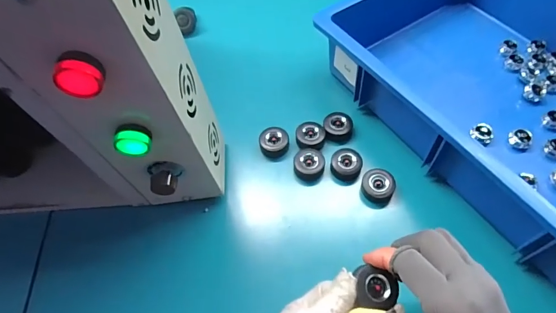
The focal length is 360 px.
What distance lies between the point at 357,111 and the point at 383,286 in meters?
0.257

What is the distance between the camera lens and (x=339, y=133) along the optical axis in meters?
0.461

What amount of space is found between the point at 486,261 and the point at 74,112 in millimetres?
428

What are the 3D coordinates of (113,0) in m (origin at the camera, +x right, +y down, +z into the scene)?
(-0.091, -0.087, 0.205)

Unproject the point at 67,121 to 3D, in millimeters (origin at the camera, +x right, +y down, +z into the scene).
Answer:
(-165, -27, 290)

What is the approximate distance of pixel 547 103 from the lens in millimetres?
459

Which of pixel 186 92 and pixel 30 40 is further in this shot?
pixel 186 92

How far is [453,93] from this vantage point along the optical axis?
0.482 meters

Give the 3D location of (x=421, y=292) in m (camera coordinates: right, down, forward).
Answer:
(0.101, 0.096, 0.254)

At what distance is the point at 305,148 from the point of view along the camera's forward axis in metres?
0.454

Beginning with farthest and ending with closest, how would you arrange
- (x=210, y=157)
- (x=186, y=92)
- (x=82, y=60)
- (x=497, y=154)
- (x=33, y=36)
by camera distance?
(x=497, y=154)
(x=210, y=157)
(x=186, y=92)
(x=82, y=60)
(x=33, y=36)

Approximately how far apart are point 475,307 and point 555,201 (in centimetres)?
24.8

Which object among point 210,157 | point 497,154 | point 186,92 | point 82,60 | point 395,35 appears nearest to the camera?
point 82,60

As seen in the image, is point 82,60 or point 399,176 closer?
point 82,60

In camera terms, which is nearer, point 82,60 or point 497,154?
point 82,60

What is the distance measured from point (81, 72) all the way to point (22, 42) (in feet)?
0.116

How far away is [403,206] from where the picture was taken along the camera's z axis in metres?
0.427

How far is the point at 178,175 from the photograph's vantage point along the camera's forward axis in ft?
1.220

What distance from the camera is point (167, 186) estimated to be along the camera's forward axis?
1.178 ft

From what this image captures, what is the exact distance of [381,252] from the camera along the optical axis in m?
0.292

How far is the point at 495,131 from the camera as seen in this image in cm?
44.8

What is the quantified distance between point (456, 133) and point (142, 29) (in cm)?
29.4

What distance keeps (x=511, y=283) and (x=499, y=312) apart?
6.59 inches
